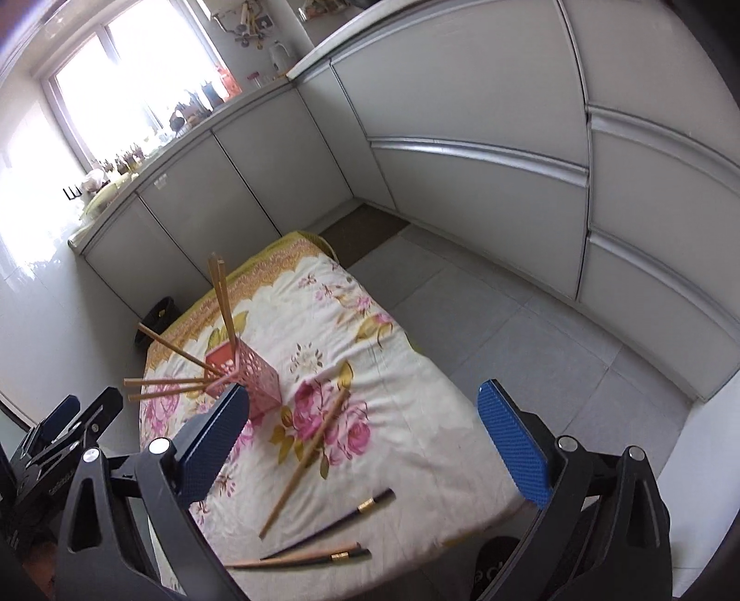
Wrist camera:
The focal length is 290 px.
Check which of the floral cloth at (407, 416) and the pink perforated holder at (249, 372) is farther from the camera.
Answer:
The pink perforated holder
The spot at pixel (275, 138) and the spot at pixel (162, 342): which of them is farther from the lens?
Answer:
The spot at pixel (275, 138)
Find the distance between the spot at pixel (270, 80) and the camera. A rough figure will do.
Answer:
47 inches
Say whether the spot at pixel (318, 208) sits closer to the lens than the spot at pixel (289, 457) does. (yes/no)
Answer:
No
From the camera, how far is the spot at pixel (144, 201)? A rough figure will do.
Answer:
34 inches
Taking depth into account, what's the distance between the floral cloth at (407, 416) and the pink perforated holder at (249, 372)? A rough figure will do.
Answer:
8 inches
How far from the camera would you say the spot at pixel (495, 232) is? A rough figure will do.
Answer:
26 inches
